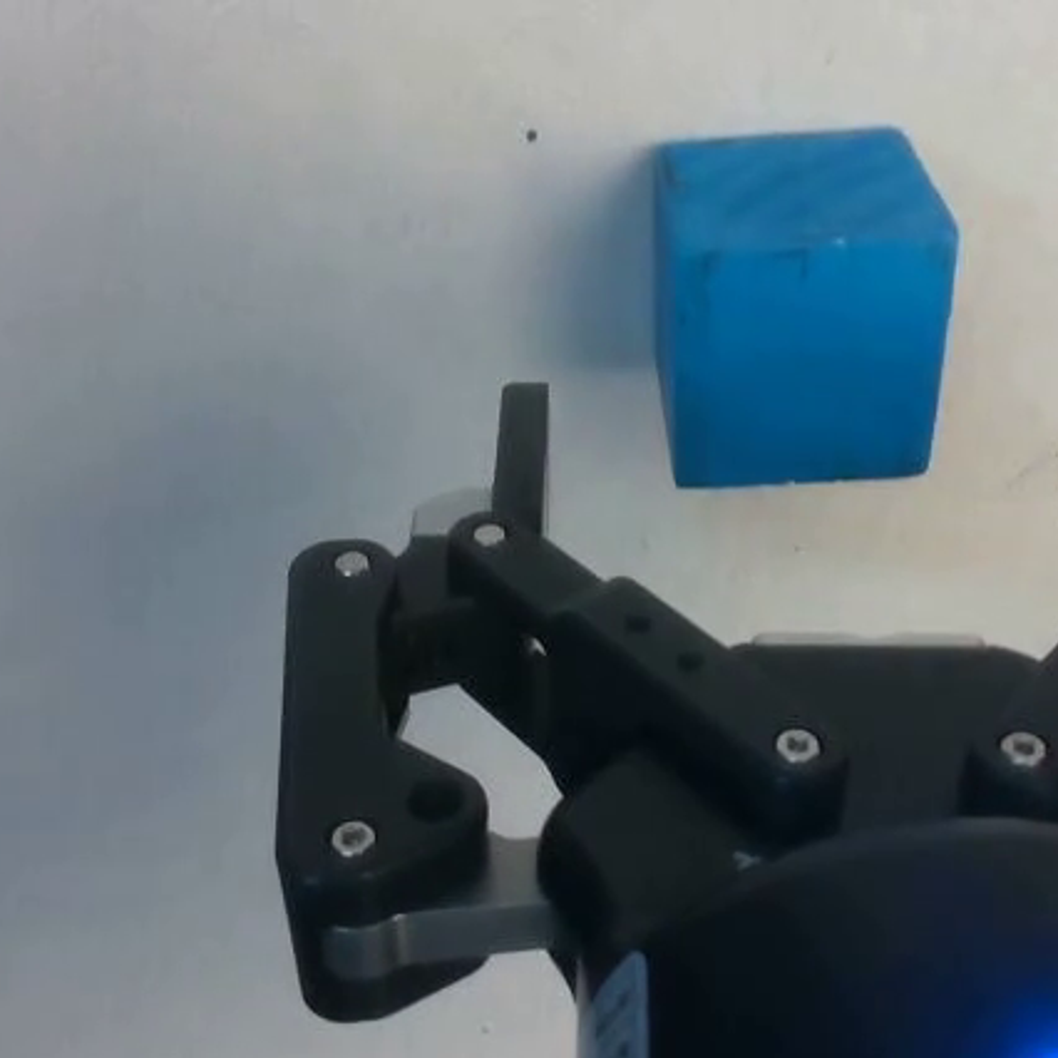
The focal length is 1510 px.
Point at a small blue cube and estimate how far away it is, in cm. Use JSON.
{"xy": [808, 247], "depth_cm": 26.7}
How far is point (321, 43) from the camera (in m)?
0.297
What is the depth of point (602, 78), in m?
0.302
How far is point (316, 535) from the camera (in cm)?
36.7
